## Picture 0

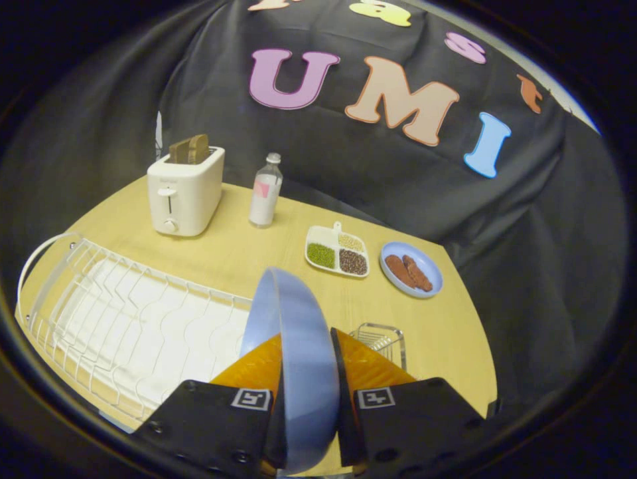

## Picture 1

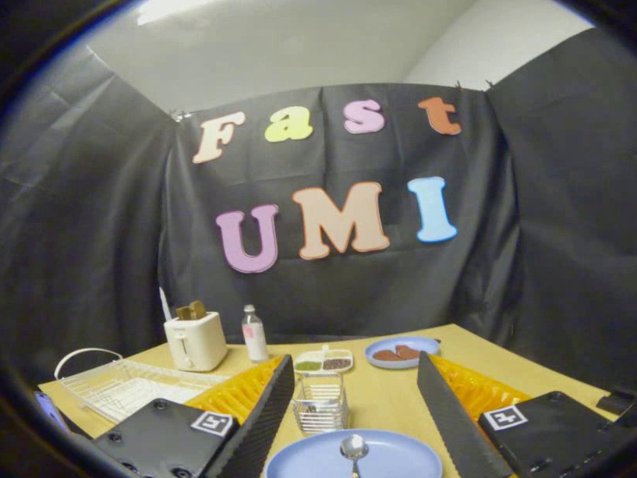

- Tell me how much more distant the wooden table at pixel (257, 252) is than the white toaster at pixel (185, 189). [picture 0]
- 115 mm
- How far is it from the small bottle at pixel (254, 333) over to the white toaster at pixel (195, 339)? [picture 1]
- 180 mm
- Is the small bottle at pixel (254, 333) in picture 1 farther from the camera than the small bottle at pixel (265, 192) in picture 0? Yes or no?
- yes
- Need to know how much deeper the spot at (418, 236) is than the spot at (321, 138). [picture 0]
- 165 mm
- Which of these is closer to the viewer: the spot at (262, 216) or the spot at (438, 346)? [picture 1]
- the spot at (438, 346)
